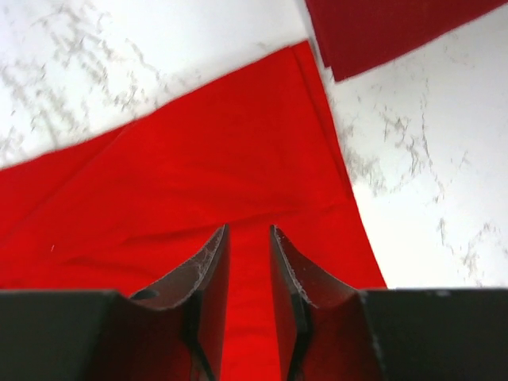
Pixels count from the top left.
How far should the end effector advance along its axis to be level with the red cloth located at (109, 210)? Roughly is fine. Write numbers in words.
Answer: ten centimetres
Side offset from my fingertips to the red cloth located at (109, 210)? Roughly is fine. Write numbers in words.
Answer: left: thirteen centimetres
